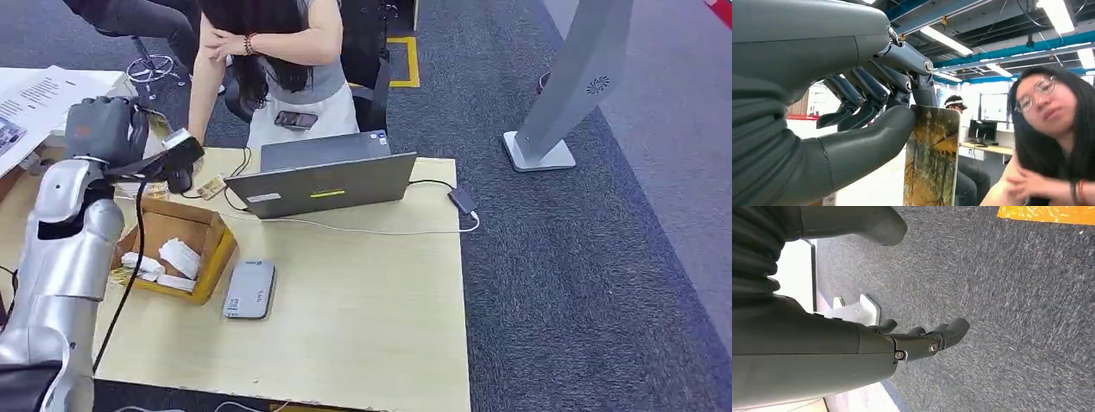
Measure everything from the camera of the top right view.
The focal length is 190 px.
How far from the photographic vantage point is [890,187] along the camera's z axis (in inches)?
15.15
